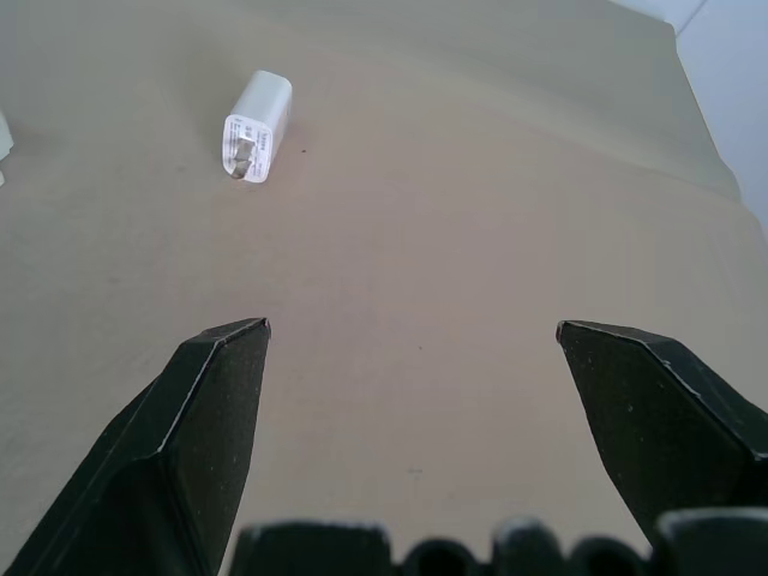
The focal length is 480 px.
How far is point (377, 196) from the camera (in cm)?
28.8
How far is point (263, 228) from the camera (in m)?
0.25
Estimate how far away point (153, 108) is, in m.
0.27
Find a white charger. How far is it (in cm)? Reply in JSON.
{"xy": [257, 120], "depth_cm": 24.2}
